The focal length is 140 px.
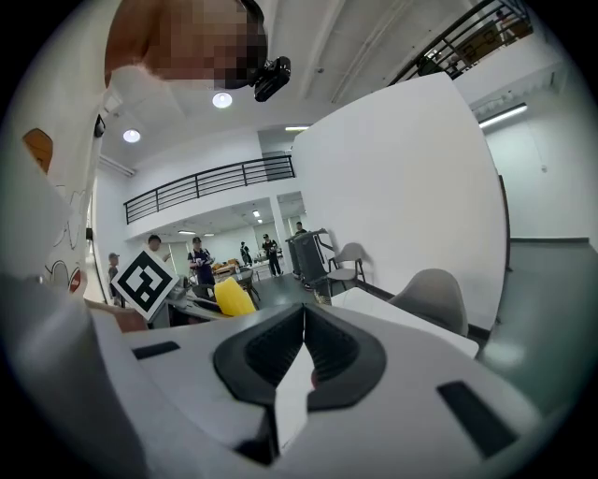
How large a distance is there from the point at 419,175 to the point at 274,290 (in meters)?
3.183

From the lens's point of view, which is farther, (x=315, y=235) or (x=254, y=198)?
(x=254, y=198)

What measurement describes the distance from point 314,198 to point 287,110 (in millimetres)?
3981

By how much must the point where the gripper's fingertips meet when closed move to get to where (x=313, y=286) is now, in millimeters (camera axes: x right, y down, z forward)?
(47, 175, 499)

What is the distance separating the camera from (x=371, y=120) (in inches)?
46.72

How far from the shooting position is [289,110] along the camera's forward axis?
428.4cm

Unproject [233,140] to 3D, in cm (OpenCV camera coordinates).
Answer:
(-238.8, -316.0, 394.5)

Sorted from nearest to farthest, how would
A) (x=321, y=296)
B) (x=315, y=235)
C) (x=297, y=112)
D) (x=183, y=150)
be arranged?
(x=321, y=296), (x=315, y=235), (x=183, y=150), (x=297, y=112)

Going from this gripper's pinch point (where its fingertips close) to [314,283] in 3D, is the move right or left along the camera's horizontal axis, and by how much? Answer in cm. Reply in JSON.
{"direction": "right", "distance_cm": 5.1}

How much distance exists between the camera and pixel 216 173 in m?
3.745

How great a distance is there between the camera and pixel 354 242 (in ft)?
7.096

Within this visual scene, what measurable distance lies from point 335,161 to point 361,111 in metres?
0.857

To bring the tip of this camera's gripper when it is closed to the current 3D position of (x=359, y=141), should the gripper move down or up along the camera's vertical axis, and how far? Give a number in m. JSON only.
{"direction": "up", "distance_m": 1.184}

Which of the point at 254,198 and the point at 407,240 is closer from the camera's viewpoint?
the point at 407,240

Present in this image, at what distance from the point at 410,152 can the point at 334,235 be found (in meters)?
1.952

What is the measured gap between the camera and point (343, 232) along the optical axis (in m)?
2.424

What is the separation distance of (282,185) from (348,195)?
2591 millimetres

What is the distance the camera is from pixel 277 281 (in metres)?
3.671

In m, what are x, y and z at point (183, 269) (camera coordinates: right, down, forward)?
(-6.304, 1.811, 5.982)

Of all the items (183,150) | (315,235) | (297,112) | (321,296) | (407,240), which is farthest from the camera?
(297,112)

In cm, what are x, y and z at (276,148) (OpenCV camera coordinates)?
(-128.7, -394.3, 579.1)

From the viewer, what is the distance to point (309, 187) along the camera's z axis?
132.79 inches

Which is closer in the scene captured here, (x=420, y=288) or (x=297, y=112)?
(x=420, y=288)

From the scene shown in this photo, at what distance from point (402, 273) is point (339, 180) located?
1.588 meters

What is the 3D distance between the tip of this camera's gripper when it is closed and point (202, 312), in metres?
0.135

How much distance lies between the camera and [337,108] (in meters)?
4.759

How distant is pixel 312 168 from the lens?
294.1 cm
